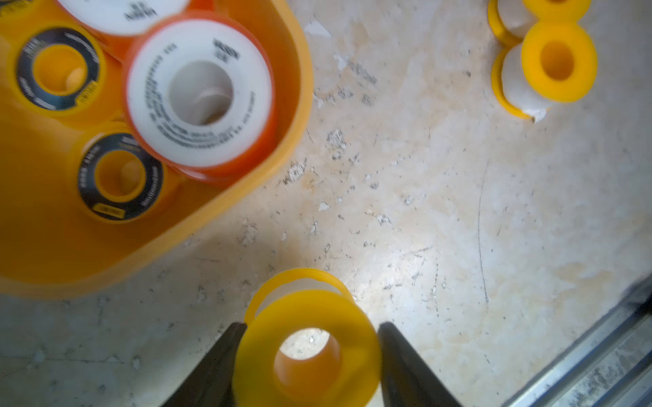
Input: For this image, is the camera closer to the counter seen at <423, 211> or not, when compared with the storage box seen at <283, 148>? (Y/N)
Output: N
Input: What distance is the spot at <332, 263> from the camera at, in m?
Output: Roughly 0.164 m from the viewpoint.
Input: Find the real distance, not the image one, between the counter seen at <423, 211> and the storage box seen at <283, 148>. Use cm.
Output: Roughly 12.4 cm in a straight line.
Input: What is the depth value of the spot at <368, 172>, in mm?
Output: About 169 mm from the camera.
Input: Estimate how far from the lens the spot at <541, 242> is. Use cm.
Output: 17.9 cm from the camera.
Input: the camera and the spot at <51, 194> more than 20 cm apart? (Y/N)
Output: N
